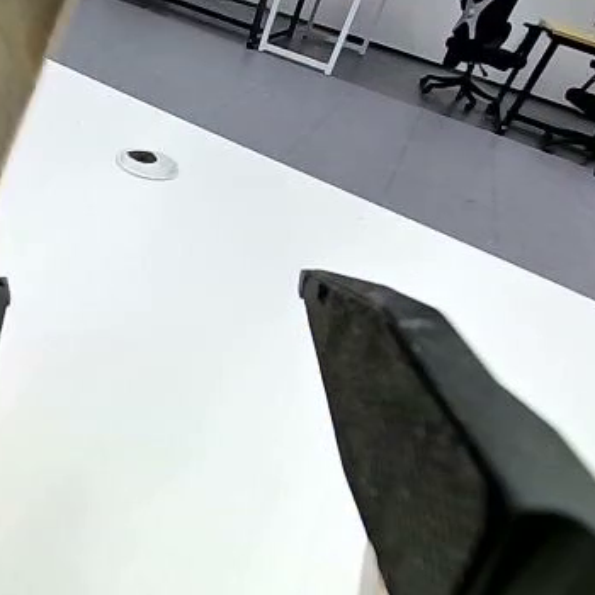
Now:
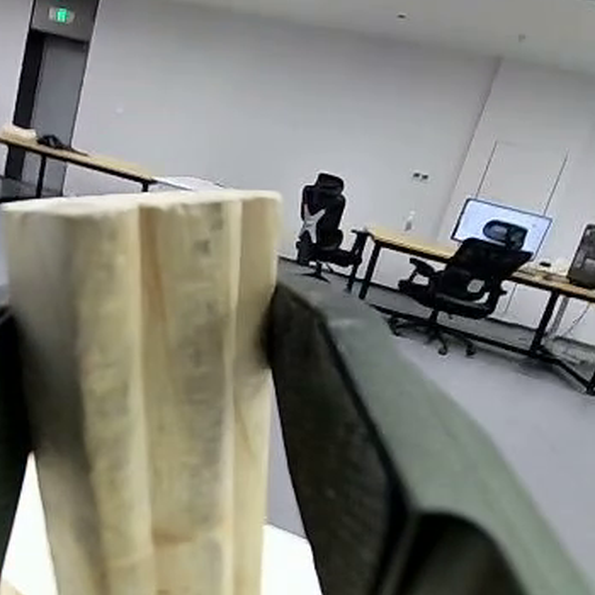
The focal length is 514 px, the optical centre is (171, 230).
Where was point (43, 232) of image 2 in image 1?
moved
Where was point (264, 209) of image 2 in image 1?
moved
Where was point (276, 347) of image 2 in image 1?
on the gripper
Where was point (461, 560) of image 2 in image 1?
on the gripper
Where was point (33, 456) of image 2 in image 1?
on the gripper
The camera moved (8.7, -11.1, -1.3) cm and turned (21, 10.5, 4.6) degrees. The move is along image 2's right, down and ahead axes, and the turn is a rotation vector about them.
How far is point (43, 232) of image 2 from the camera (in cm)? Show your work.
Same point in image 1: it moved, so can't triangulate
Depth by eye ~ 7.1 cm
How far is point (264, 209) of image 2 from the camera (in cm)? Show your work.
Same point in image 1: it moved, so can't triangulate
Depth by eye ~ 8.0 cm
